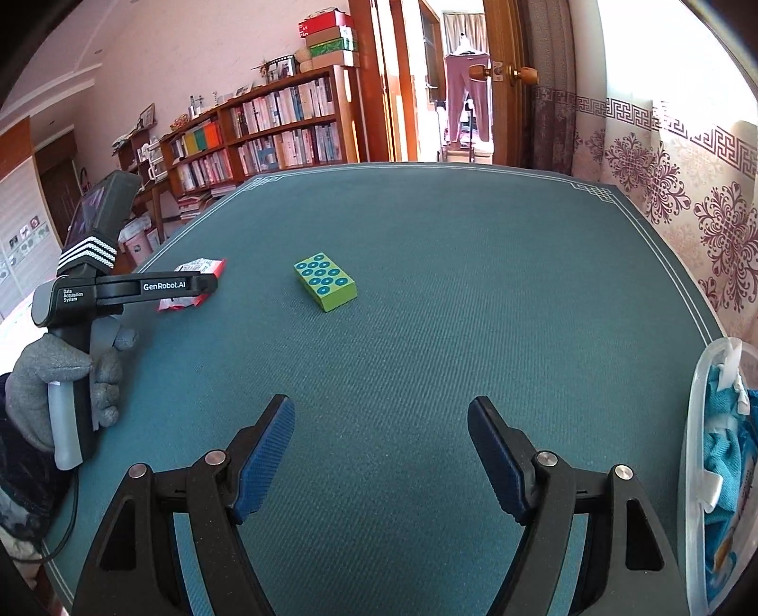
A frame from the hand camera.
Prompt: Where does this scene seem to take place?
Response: It seems to be a room in a home.

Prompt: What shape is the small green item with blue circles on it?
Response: It is a rectangular block.

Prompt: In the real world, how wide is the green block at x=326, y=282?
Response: 3.1 cm

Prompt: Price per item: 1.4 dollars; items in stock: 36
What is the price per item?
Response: 1.4 dollars

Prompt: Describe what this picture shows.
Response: A gripper's two jaws reach over a dark teal tabletop with a small patterned block on it, while a gloved hand holds another device at the left and bookshelves stand in the background.

